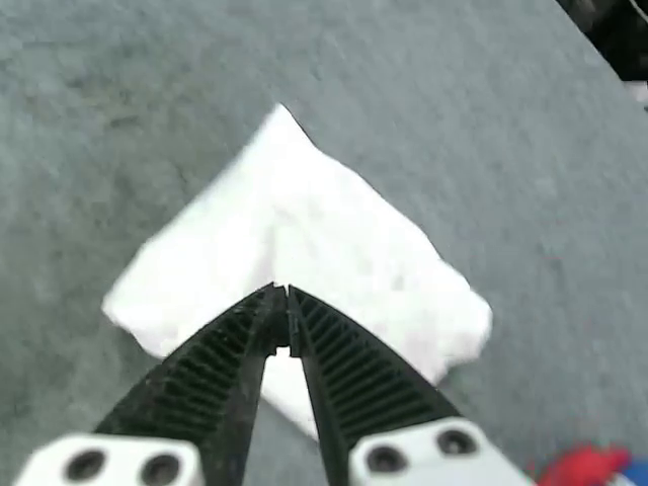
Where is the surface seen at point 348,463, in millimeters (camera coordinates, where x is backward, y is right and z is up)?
(-76, 5, -38)

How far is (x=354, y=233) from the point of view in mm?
278

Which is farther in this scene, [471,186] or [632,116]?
[632,116]

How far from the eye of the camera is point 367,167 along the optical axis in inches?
11.18

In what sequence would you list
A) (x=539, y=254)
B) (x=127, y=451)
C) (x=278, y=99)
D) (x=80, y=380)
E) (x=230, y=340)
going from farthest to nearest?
(x=539, y=254) > (x=278, y=99) > (x=80, y=380) > (x=230, y=340) > (x=127, y=451)

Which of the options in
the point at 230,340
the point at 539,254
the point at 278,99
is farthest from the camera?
the point at 539,254

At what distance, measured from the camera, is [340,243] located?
0.902 feet

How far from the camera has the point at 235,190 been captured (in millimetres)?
263

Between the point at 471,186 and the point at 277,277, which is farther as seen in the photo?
the point at 471,186

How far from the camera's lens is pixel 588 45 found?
0.34 metres

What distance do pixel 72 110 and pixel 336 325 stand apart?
0.21 m

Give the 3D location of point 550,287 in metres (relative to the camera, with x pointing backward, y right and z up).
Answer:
(-0.311, 0.156, -0.034)

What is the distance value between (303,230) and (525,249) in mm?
153

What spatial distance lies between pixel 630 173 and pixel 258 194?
275 millimetres

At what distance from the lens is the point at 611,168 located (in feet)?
1.10

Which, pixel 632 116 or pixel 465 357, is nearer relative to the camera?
pixel 465 357

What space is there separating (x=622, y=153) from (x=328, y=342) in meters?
0.33

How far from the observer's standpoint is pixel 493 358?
0.29 metres

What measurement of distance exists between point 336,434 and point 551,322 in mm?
273

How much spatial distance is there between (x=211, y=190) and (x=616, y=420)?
31.2cm

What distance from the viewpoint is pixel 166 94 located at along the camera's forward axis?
0.26 meters

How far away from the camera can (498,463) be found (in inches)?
2.87

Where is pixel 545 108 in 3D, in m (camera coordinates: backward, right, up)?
(-0.323, 0.159, 0.089)
